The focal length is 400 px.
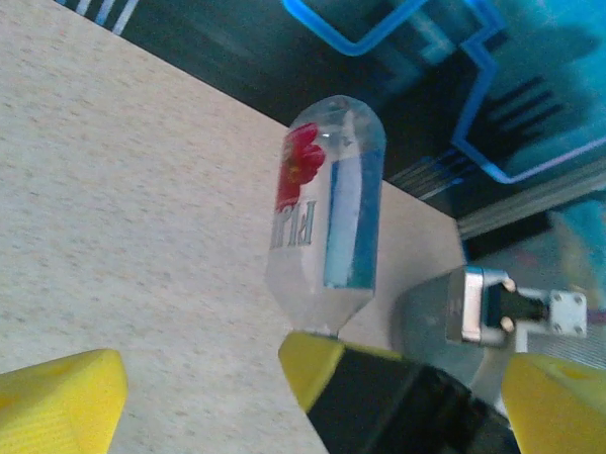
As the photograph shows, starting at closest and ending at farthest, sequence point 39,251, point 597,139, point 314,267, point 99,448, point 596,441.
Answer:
1. point 596,441
2. point 99,448
3. point 314,267
4. point 39,251
5. point 597,139

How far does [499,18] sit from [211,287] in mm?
450

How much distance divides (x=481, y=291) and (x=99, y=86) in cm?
39.7

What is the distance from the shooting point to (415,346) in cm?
53.3

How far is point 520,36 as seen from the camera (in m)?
0.483

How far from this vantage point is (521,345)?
19.0 centimetres

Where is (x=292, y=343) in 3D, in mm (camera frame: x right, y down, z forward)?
(-5, 60, 204)

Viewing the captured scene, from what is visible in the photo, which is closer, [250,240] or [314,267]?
[314,267]

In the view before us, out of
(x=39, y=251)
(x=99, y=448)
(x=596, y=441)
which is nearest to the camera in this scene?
(x=596, y=441)

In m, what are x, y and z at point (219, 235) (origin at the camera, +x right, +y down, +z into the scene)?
(-0.091, 0.009, 0.428)

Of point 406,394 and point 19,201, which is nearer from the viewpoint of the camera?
point 406,394

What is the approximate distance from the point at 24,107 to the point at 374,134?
0.306 m

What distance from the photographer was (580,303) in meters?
0.188

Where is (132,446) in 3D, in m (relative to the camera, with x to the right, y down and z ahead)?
(-0.129, 0.166, 0.295)

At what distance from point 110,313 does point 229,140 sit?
10.19 inches

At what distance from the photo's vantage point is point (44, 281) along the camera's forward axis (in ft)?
0.977

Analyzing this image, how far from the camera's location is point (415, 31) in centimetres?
46.6

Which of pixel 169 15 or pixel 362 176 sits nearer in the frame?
pixel 362 176

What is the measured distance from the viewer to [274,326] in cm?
43.3

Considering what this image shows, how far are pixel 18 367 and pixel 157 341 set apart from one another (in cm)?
9.9

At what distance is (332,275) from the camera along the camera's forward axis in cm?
20.5

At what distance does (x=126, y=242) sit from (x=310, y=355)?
235mm

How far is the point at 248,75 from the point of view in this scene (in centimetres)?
50.2
